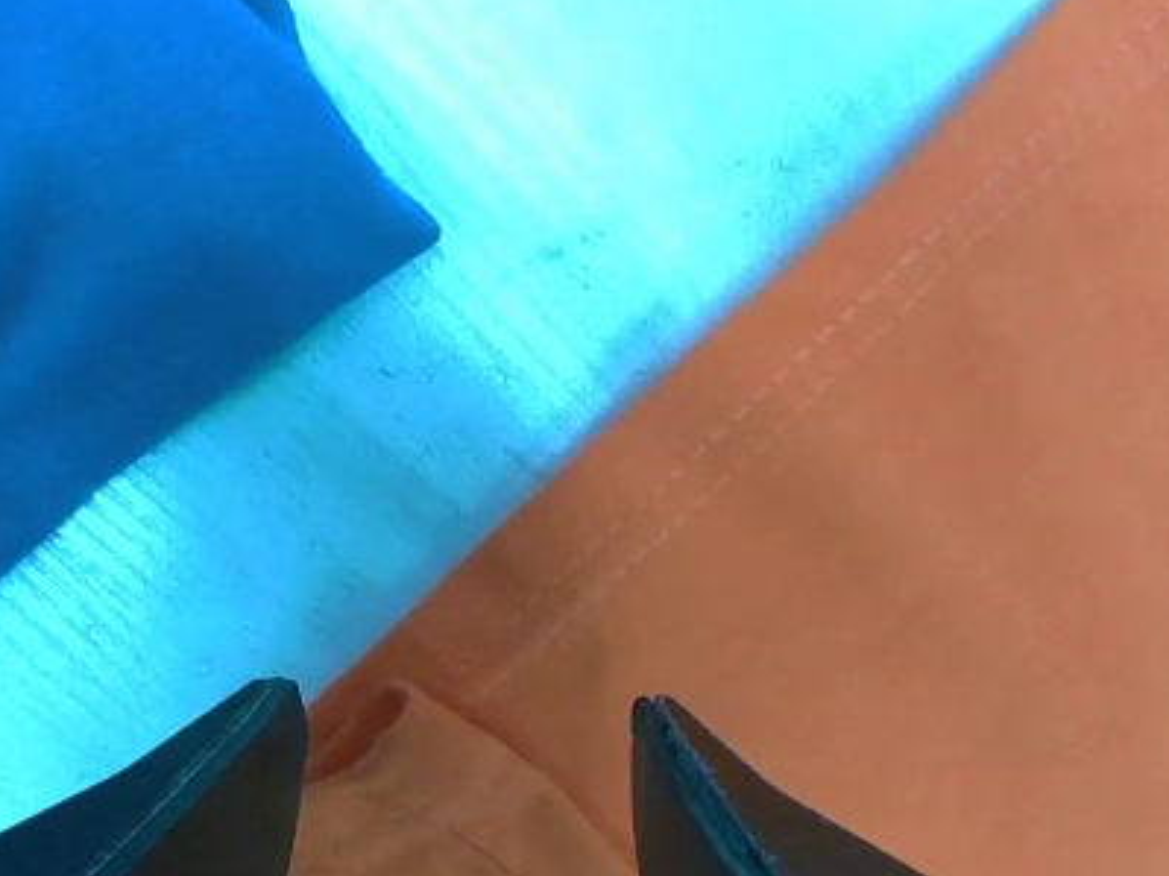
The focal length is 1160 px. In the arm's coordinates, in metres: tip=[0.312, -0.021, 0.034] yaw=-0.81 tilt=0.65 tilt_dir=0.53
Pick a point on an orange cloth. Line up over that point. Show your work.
Orange cloth: at (1029, 528)
Where the gripper would land: (444, 668)
Error right in the picture ≈ 0.091 m
Error up in the picture ≈ 0.019 m
Picture right, in the arm's axes = (cos(yaw), sin(yaw)) = (cos(-0.81), sin(-0.81)) = (0.689, -0.724)
Picture up, in the arm's axes = (-sin(yaw), cos(yaw)) = (0.724, 0.689)
Move = error right · picture right + error up · picture up = 0.091 · (0.689, -0.724) + 0.019 · (0.724, 0.689) = (0.076, -0.053) m
Goal = tip + move = (0.312, -0.021) + (0.076, -0.053) = (0.388, -0.074) m
Distance to move = √(0.076² + (-0.053)²) = 0.093 m
Lined up before the move (within 0.02 m)? 0.093 ≥ 0.02, so no
